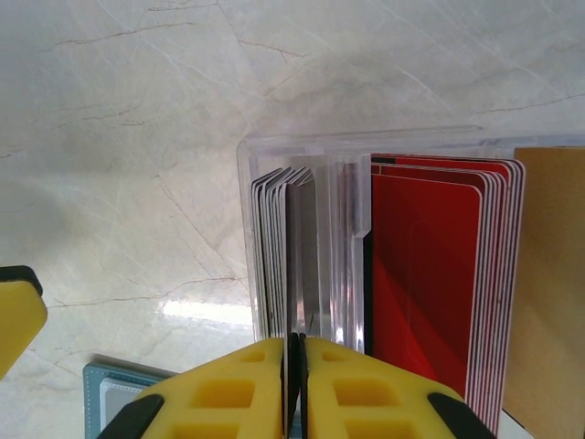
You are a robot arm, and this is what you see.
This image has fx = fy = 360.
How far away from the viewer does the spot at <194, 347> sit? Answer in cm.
18.2

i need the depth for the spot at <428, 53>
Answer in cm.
13.2

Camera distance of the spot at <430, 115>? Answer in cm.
13.7

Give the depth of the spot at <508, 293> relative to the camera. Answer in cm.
8.7

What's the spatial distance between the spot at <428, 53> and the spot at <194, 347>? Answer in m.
0.169

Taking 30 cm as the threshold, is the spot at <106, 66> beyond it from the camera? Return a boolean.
False

